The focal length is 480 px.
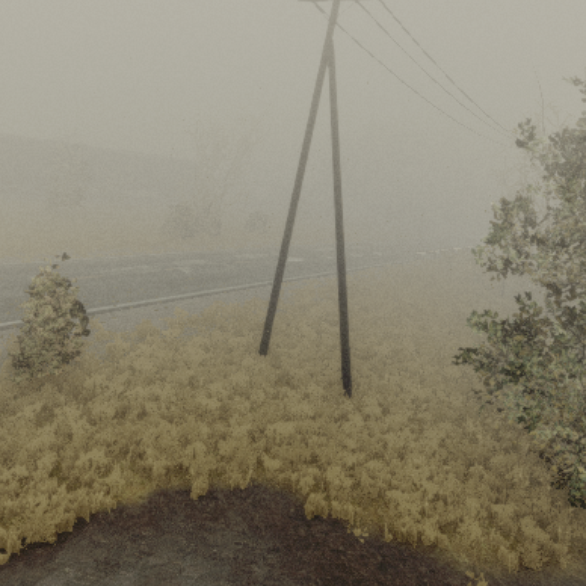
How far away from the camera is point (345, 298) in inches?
570

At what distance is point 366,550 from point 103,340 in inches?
422

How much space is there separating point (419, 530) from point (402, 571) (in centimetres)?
94

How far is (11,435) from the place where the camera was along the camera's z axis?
10.7 m

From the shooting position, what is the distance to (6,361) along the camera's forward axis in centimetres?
1370

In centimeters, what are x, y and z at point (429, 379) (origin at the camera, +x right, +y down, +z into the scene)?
(467, 283, 1687)

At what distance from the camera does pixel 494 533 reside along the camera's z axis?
10.7 meters

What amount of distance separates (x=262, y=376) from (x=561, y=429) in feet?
26.5

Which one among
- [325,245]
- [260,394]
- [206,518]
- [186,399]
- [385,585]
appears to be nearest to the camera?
[385,585]

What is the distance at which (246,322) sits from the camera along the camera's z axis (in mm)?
19006

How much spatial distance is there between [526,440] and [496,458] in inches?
57.5

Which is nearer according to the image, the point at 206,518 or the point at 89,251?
the point at 206,518

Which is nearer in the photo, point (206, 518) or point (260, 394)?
point (206, 518)

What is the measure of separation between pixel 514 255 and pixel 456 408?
6005 millimetres

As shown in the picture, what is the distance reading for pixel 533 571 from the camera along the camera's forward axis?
987 cm

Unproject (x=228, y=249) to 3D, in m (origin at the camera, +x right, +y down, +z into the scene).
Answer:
(-4.46, -3.21, 34.06)

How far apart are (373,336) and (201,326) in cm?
707

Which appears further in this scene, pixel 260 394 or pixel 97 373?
pixel 260 394

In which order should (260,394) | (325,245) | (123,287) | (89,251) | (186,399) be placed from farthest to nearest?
(325,245) > (89,251) > (123,287) > (260,394) > (186,399)
